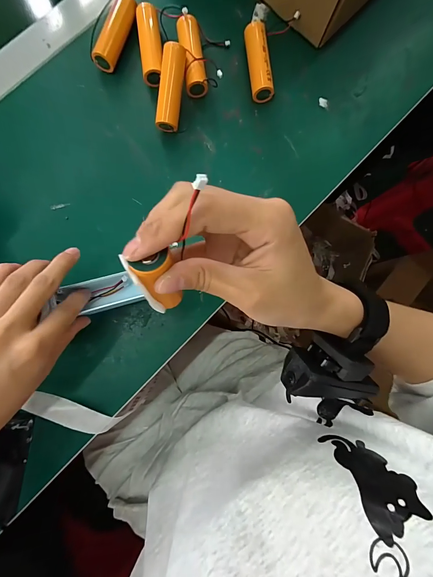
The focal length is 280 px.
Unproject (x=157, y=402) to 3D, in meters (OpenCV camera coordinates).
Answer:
(-0.091, 0.175, 0.437)

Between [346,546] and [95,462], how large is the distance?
402 millimetres

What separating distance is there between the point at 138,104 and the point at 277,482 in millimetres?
360

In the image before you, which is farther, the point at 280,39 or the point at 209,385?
the point at 209,385

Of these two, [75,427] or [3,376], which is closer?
[3,376]

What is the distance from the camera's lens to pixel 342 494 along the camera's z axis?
16.9cm

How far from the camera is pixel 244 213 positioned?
0.13 meters

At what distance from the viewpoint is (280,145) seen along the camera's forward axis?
0.29 meters

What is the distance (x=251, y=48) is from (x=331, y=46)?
0.10 m

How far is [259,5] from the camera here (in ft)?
1.01

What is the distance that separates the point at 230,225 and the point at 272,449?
0.20 meters

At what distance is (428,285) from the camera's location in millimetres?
859

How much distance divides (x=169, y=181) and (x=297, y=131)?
144mm

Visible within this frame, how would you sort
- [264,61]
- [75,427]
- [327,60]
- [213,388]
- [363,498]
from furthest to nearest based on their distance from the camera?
[213,388]
[327,60]
[264,61]
[75,427]
[363,498]

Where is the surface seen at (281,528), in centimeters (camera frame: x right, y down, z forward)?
(4.1, 15.2, 17.9)

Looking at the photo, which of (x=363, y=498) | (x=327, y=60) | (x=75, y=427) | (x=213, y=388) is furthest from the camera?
(x=213, y=388)

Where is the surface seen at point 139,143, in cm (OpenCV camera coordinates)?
(-7.8, -14.7, 28.8)

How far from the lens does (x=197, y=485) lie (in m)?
0.26

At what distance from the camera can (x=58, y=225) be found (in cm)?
27.2

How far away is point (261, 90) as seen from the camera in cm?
28.4

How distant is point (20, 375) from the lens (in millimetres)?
176

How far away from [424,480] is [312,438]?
2.73 inches

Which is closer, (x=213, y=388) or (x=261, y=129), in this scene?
(x=261, y=129)
